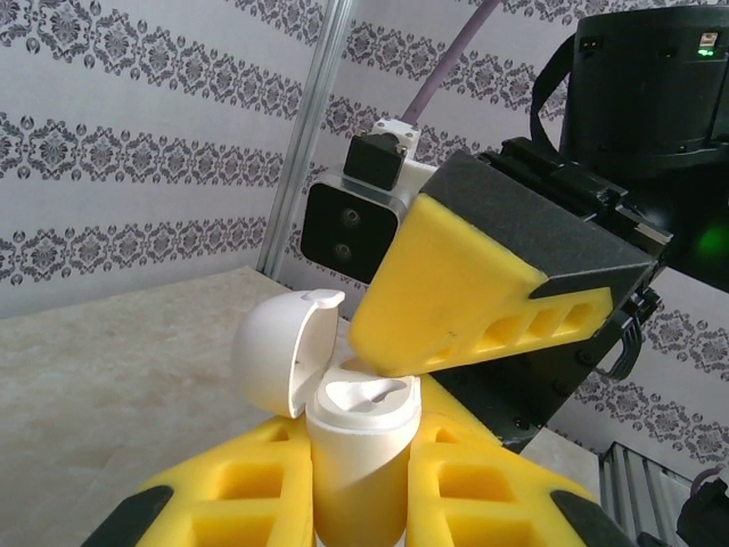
- Quick one: depth of the charging case at (359,439) (centimeters)? A rough figure will do. Tell me briefly.
- The camera is 7 cm from the charging case at (359,439).
- Quick one: depth of the spot at pixel (696,160) (centimeters)? A rough figure will do. Tell me briefly.
- The camera is 18 cm from the spot at pixel (696,160).
- Quick one: depth of the spot at pixel (109,268) (centimeters)? A rough figure will do. Tell me briefly.
- The camera is 65 cm from the spot at pixel (109,268).
- Quick one: depth of the spot at pixel (669,294) (centimeters)? A rough figure will do. Tell me briefly.
- The camera is 66 cm from the spot at pixel (669,294).
- Quick one: depth of the spot at pixel (361,194) (centimeters)? A rough figure will do. Tell me briefly.
- The camera is 18 cm from the spot at pixel (361,194).
- Quick one: depth of the spot at pixel (425,67) (centimeters)? A rough figure will do. Tell me briefly.
- The camera is 78 cm from the spot at pixel (425,67).
- i need the depth for the spot at pixel (23,62)
I need it in centimeters. A rough figure will do. Tell me briefly.
- Roughly 46 cm from the viewpoint.
